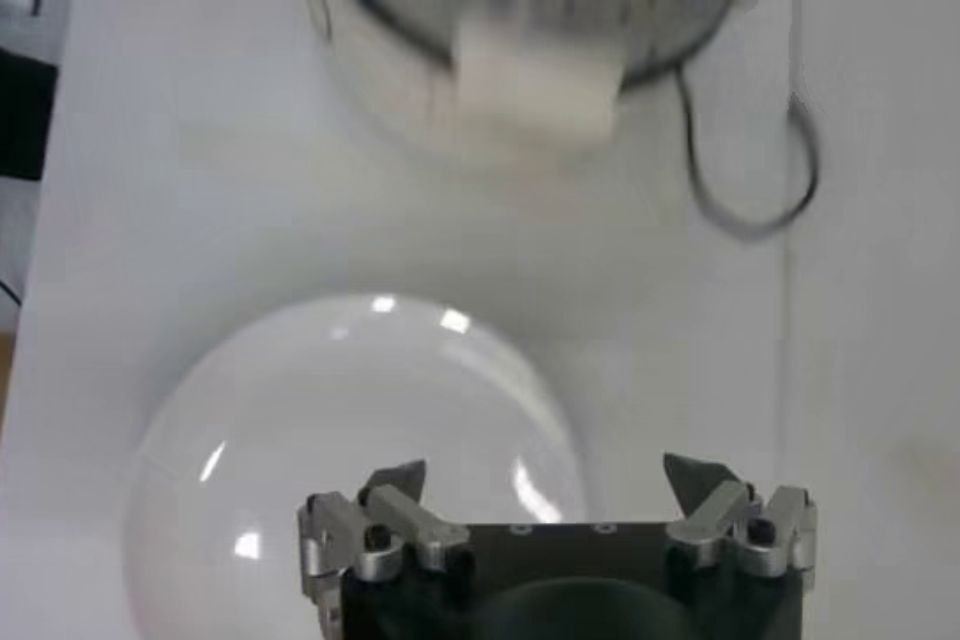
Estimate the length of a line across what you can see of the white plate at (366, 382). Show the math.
Real size ≈ 30.3 cm
Opposite edges: (124, 567), (530, 366)
Size in the image = √((530 - 124)² + (567 - 366)²) = 453 px
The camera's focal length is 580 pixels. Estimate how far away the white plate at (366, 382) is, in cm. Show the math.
Depth = focal length × real size / size in the image = 580 × 30.3 / 453 = 38.8 cm
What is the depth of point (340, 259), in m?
0.43
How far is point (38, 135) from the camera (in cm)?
79.7
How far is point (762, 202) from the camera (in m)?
0.53
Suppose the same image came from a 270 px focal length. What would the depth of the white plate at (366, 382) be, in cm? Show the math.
Depth = focal length × real size / size in the image = 270 × 30.3 / 453 = 18.1 cm
